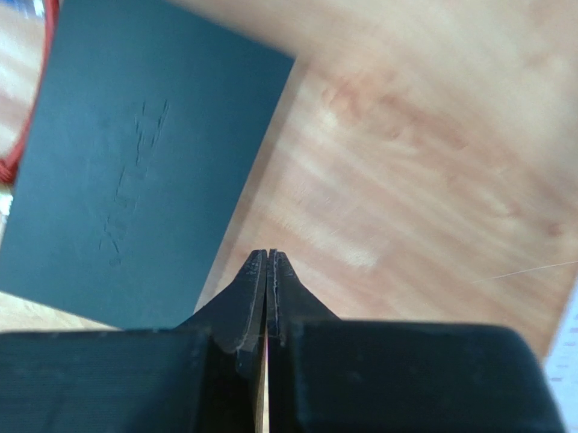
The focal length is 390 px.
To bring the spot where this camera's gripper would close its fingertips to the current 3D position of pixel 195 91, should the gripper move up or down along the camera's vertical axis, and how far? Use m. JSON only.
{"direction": "up", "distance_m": 0.071}

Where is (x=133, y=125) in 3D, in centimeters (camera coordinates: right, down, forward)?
(-6.9, -4.0, 16.7)

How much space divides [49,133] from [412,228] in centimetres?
19.3

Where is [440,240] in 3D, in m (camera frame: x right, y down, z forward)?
(0.089, 0.014, 0.233)

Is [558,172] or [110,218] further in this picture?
[558,172]

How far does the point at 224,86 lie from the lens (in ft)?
0.556

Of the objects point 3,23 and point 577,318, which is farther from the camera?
point 577,318

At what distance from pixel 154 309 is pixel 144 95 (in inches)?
4.11

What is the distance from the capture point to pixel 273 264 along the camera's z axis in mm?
130

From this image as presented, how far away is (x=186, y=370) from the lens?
0.112 feet

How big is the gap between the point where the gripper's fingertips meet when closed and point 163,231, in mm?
61

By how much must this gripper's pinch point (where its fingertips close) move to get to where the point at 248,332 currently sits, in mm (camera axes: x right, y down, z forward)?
(2, 6, -73)

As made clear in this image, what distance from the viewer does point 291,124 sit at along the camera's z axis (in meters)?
0.205

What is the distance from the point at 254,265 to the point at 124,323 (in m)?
0.105

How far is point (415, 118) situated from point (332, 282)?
103 mm

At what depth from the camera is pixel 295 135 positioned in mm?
207

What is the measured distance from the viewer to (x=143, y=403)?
3.0 centimetres

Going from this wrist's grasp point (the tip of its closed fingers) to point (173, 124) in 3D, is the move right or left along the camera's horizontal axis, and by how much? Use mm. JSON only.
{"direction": "left", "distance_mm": 42}

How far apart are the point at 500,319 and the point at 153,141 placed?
23.3cm

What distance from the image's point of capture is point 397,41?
0.655 feet

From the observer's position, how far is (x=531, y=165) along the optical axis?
0.226 m

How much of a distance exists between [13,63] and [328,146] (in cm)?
16.3

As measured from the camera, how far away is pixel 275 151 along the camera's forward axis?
0.681 ft

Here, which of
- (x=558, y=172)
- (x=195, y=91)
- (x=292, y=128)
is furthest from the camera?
(x=558, y=172)

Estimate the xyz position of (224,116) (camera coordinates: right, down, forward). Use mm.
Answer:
(-29, -45, 172)

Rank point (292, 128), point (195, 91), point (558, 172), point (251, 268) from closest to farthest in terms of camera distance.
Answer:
point (251, 268), point (195, 91), point (292, 128), point (558, 172)
